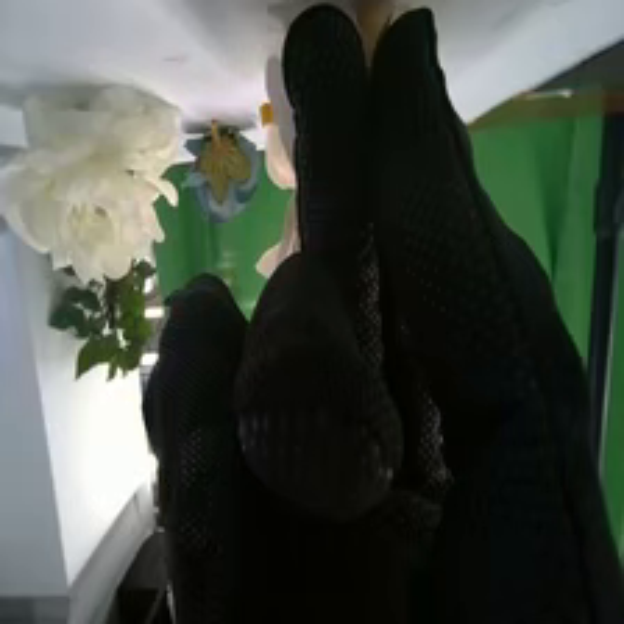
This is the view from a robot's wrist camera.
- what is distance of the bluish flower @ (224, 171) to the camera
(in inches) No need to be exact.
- 7 inches
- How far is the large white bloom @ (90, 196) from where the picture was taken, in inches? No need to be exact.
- 5 inches
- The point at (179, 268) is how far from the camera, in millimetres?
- 1301 millimetres
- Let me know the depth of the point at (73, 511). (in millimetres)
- 2500 millimetres
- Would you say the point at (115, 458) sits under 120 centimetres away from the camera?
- Nope
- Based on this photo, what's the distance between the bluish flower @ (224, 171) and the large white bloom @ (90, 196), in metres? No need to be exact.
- 0.08 metres
